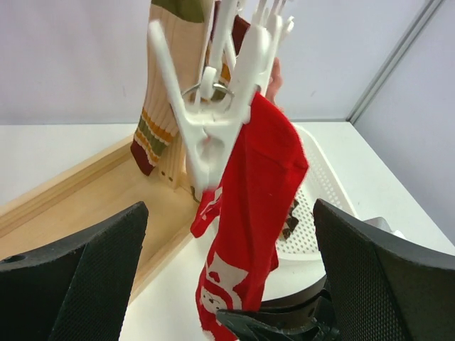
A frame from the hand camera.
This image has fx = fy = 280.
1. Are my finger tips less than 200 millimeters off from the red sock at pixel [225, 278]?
yes
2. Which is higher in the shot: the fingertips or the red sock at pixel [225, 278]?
the fingertips
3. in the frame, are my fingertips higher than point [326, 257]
yes
